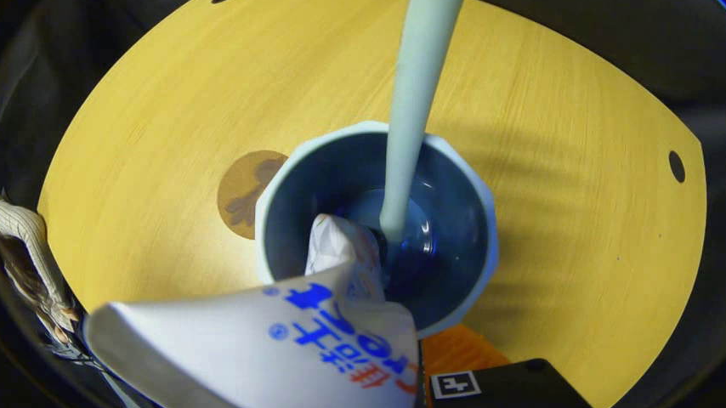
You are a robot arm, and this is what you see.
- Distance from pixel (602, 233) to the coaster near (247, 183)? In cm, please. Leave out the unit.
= 32.7
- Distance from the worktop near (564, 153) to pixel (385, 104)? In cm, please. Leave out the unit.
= 17.8
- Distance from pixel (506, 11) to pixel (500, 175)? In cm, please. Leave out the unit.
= 29.5
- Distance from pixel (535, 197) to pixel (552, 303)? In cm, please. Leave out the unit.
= 10.7
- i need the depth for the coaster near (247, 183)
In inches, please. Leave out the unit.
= 8.5
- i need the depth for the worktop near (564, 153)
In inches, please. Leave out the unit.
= 7.9
